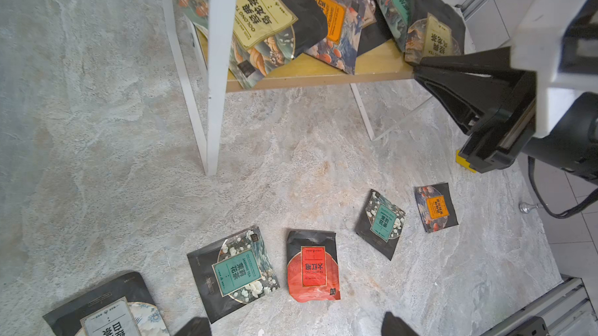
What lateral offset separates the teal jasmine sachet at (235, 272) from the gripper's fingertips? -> left: 7.5 centimeters
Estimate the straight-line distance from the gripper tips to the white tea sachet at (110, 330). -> 23.1 centimeters
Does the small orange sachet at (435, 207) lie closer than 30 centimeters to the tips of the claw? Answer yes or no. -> no
